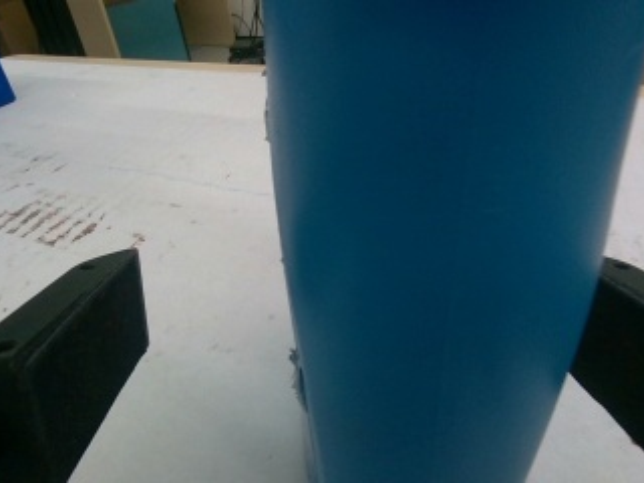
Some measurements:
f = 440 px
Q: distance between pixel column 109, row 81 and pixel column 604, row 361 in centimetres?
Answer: That's roughly 50 cm.
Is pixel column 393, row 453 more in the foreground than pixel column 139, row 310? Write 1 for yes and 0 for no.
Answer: 1
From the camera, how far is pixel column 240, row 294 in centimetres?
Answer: About 18 cm from the camera.
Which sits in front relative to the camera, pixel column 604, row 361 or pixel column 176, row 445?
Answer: Should be pixel column 604, row 361.
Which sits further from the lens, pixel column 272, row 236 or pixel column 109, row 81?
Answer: It would be pixel column 109, row 81.
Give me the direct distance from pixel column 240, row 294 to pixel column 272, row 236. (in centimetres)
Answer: Estimated: 4 cm.
